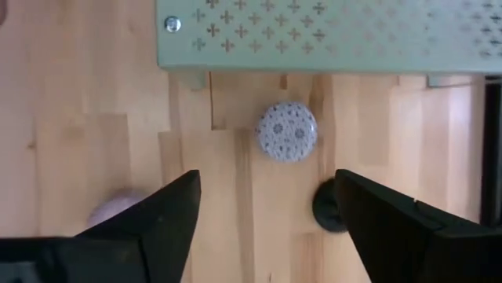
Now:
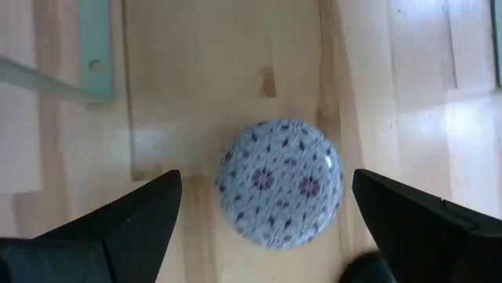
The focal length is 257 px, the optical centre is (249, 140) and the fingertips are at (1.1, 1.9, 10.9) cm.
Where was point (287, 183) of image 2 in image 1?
[289, 131]
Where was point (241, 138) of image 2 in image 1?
[268, 109]
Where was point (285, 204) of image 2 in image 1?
[287, 140]
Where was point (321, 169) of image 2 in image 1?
[305, 126]
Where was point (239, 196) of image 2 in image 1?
[267, 135]
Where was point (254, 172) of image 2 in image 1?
[274, 125]
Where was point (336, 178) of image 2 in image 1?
[314, 131]
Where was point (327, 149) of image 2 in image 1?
[309, 117]
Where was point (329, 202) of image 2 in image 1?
[309, 141]
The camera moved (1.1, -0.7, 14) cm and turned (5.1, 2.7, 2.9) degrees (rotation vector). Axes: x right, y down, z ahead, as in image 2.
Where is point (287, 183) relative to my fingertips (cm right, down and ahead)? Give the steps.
In image 1: (289, 131)
Lens distortion: small
Corrected for the turn = (289, 131) rotated by (-5.1, -2.7, -2.9) degrees = (277, 152)
Shift in y = 152 - 183 = -31 px
Pixels from centre = 152 - 140 = 12 px
Depth = (focal length * move down - pixels from centre * move ahead) / shift = (257 * (-0.7) - 12 * 14) / (-31) = (-179.9 - 168) / (-31) = -347.9 / (-31) = 11.2 cm
Right of the camera = (x - centre x) * depth / focal length = (287 - 249) * 11.2 / 257 = 1.7 cm
Down from the camera = (y - centre y) * depth / focal length = (183 - 140) * 11.2 / 257 = 1.9 cm
Offset = (right, down, depth) - fingertips = (1.7, 1.9, 11.2) - (1.1, 1.9, 10.9) = (0.6, 0.0, 0.3) cm
Is that point where the fingertips would close? yes
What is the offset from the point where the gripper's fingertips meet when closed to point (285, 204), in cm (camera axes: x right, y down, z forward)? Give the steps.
In image 1: (287, 140)
Lens distortion: small
Corrected for the turn = (287, 140) rotated by (-5.1, -2.7, -2.9) degrees = (275, 161)
Shift in y = 161 - 204 = -43 px
Pixels from centre = 161 - 140 = 21 px
Depth = (focal length * move down - pixels from centre * move ahead) / shift = (257 * (-0.7) - 21 * 14) / (-43) = (-179.9 - 294) / (-43) = -473.9 / (-43) = 11.0 cm
Right of the camera = (x - centre x) * depth / focal length = (285 - 249) * 11.0 / 257 = 1.5 cm
Down from the camera = (y - centre y) * depth / focal length = (204 - 140) * 11.0 / 257 = 2.7 cm
Offset = (right, down, depth) - fingertips = (1.5, 2.7, 11.0) - (1.1, 1.9, 10.9) = (0.4, 0.8, 0.1) cm
Is that point where the fingertips would close? yes
